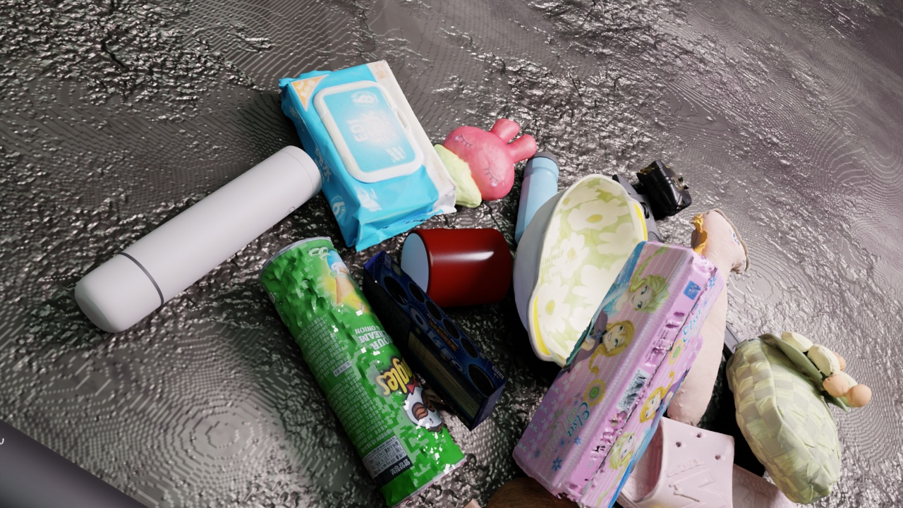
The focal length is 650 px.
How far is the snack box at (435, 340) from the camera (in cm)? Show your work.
Opposite edges: (364, 265), (494, 407)
Actual size ≈ 16.1 cm
Size in the image = sqrt((494 - 364)^2 + (407 - 265)^2) = 193 px
Depth = focal length * actual size / size in the image = 650 * 16.1 / 193 = 54.2 cm
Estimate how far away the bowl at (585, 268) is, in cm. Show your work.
Opposite edges: (632, 197), (532, 349)
Actual size ≈ 17.7 cm
Size in the image = sqrt((632 - 532)^2 + (349 - 197)^2) = 182 px
Depth = focal length * actual size / size in the image = 650 * 17.7 / 182 = 63.2 cm
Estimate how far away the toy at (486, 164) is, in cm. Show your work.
Opposite edges: (447, 135), (510, 189)
Actual size ≈ 9.1 cm
Size in the image = sqrt((510 - 447)^2 + (189 - 135)^2) = 83 px
Depth = focal length * actual size / size in the image = 650 * 9.1 / 83 = 71.3 cm
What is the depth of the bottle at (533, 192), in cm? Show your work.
Opposite edges: (533, 155), (519, 241)
Actual size ≈ 9.7 cm
Size in the image = sqrt((533 - 519)^2 + (241 - 155)^2) = 87 px
Depth = focal length * actual size / size in the image = 650 * 9.7 / 87 = 72.5 cm
